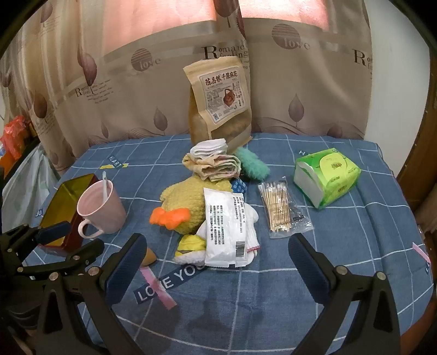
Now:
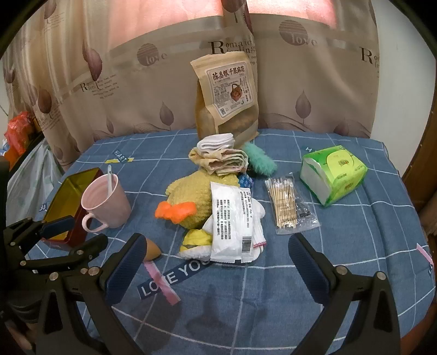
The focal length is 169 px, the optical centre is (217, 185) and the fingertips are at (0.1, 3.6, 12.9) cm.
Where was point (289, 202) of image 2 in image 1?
[283, 206]
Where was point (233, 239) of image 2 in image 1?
[227, 244]
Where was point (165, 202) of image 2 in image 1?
[160, 208]
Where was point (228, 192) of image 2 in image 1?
[221, 197]
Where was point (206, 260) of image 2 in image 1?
[201, 265]
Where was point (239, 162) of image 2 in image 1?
[232, 167]
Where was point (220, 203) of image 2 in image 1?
[213, 209]
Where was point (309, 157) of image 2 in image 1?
[302, 161]
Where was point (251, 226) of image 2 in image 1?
[244, 231]
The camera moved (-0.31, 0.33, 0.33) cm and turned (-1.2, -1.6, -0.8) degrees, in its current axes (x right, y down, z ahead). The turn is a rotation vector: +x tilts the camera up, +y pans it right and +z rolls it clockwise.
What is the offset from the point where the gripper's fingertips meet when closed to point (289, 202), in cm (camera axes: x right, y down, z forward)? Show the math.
In image 1: (283, 206)
Lens distortion: small
Without the rotation = (283, 206) rotated by (1.2, 1.6, 0.8) degrees = (288, 204)
Parallax in y = 204 - 202 = 2 px, too small to triangulate
Depth ~ 27.7 cm
Right of the camera ~ 12.7 cm
Down from the camera ~ 3.1 cm
From the fingertips = (right, down, depth) - fingertips = (12.7, 3.1, 27.7) - (0.1, 3.6, 12.9) = (12.6, -0.5, 14.8) cm
Would the fingertips close on that exact spot? no
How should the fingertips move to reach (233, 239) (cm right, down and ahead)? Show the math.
In image 1: (227, 244)
Lens distortion: small
Without the rotation = (227, 244) rotated by (1.2, 1.6, 0.8) degrees = (231, 240)
Parallax in x = 231 - 233 = -2 px, too small to triangulate
Depth ~ 20.2 cm
Right of the camera ~ 2.0 cm
Down from the camera ~ 6.8 cm
From the fingertips = (right, down, depth) - fingertips = (2.0, 6.8, 20.2) - (0.1, 3.6, 12.9) = (1.9, 3.2, 7.3) cm
Would the fingertips close on that exact spot? no
